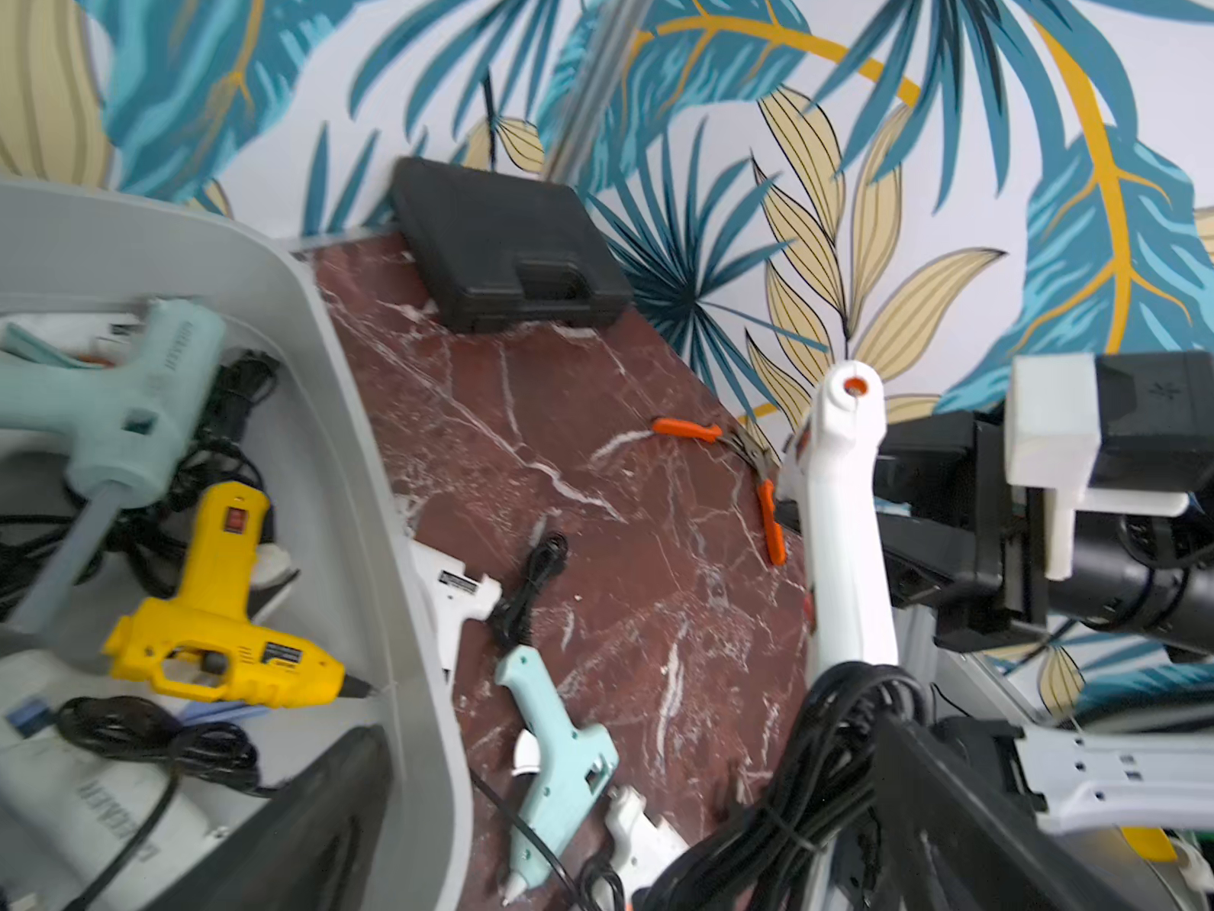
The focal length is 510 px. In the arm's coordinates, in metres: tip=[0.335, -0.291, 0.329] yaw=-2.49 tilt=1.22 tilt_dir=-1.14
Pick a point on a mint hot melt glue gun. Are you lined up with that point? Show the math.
Mint hot melt glue gun: pixel (579, 756)
Spot straight below the gripper: (365, 855)
Error right in the image ~ 0.123 m
Error up in the image ~ 0.056 m
Image right, in the arm's axes = (cos(yaw), sin(yaw)) = (cos(-2.49), sin(-2.49)) = (-0.795, -0.606)
Image up, in the arm's axes = (-sin(yaw), cos(yaw)) = (0.606, -0.795)
Move = error right * image right + error up * image up = 0.123 * (-0.795, -0.606) + 0.056 * (0.606, -0.795) = (-0.064, -0.119) m
New position = tip + move = (0.335, -0.291) + (-0.064, -0.119) = (0.271, -0.410) m
Distance to move = sqrt((-0.064)**2 + (-0.119)**2) = 0.135 m
Lined up (within 0.02 m)? 0.135 >= 0.02, so no
